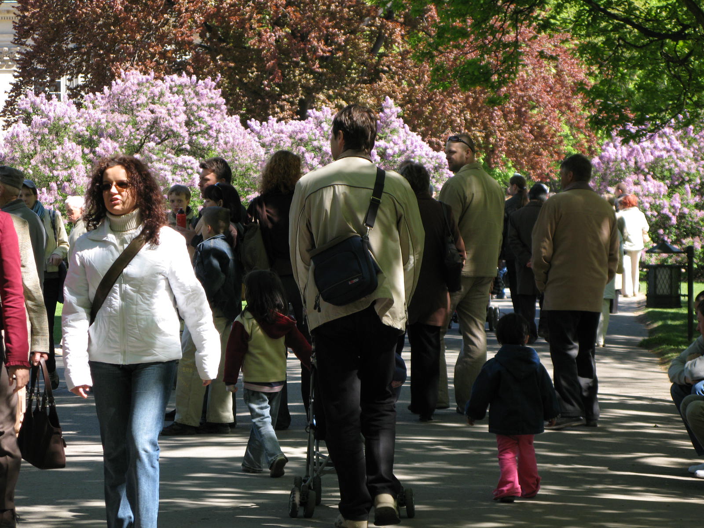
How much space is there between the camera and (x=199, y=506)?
1123 cm

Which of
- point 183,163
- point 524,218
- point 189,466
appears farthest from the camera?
point 183,163

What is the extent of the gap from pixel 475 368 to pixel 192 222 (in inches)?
149

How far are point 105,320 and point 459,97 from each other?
60.1 m

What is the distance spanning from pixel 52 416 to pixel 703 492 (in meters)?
3.94

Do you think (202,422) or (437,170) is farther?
(437,170)

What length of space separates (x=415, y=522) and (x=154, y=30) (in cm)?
5495

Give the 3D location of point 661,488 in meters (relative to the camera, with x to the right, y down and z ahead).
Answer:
(1.84, 1.33, 12.18)

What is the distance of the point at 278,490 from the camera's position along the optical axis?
11961 millimetres

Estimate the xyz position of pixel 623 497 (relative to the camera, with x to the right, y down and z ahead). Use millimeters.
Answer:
(1546, 1328, 11664)

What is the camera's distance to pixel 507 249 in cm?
2745

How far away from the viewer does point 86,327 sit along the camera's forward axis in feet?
29.7

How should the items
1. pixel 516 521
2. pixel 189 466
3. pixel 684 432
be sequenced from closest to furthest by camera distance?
1. pixel 516 521
2. pixel 189 466
3. pixel 684 432

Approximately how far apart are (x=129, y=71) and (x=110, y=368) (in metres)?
52.5

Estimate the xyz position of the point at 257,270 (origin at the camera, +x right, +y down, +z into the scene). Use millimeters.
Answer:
(-621, 45, 13500)

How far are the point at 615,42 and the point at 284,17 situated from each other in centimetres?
3898

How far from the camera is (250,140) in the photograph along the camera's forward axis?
58844 mm

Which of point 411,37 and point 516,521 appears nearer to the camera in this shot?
point 516,521

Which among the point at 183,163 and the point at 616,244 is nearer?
the point at 616,244

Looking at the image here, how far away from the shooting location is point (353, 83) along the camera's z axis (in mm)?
68312

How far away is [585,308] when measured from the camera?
15.9m

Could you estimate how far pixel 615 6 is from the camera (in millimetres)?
28547

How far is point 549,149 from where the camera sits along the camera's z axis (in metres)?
75.2
